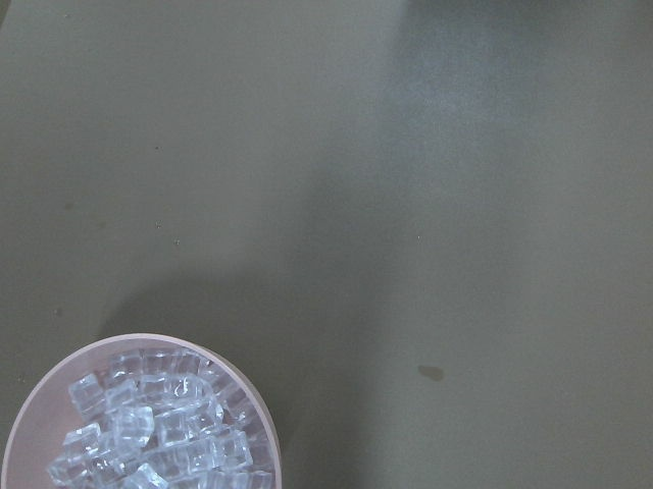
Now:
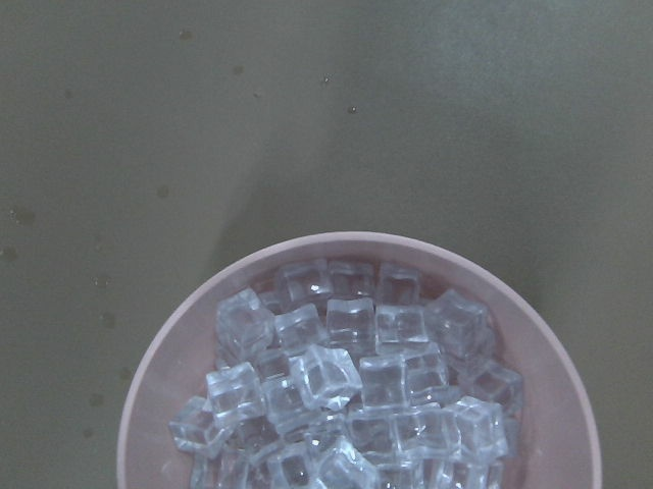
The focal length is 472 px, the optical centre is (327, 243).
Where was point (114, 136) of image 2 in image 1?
[28, 277]
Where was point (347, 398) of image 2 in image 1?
[148, 438]
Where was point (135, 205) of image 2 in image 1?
[42, 322]
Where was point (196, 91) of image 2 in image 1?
[78, 242]
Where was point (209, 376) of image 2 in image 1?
[68, 432]
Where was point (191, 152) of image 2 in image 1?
[76, 283]
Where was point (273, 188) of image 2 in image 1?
[130, 301]
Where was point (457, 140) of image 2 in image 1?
[245, 255]
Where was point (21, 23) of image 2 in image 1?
out of view
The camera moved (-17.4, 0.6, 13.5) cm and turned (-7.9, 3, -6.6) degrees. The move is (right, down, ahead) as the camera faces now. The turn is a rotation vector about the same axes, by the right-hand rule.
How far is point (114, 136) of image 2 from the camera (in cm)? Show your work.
Match in image 1: (28, 277)
Lens distortion: small
With the camera's turn undone = (28, 277) rotated by (7.9, -3, 6.6) degrees = (-8, 174)
Shift in x = -8 − 114 = -122 px
Pixels from centre = -8 − 327 = -335 px
Depth = (focal length × move right − pixels from centre × move ahead) / shift = (472 × (-17.4) − (-335) × 13.5) / (-122) = (-8212.8 − (-4522.5)) / (-122) = -3690.3 / (-122) = 30.2 cm
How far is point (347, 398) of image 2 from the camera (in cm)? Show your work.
Match in image 1: (148, 438)
Lens distortion: small
With the camera's turn undone = (148, 438) rotated by (7.9, -3, 6.6) degrees = (110, 347)
Shift in x = 110 − 347 = -237 px
Pixels from centre = 110 − 327 = -217 px
Depth = (focal length × move right − pixels from centre × move ahead) / shift = (472 × (-17.4) − (-217) × 13.5) / (-237) = (-8212.8 − (-2929.5)) / (-237) = -5283.3 / (-237) = 22.3 cm
